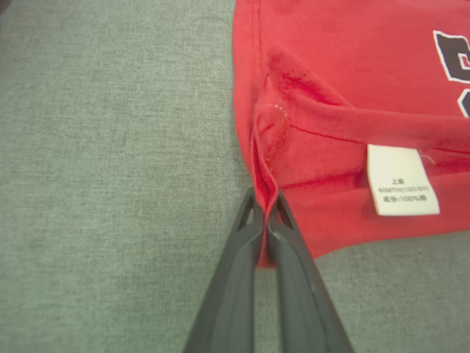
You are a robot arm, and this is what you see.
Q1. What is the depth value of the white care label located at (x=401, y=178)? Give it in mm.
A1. 109 mm.

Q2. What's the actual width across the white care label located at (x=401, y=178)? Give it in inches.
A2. 1.1 in.

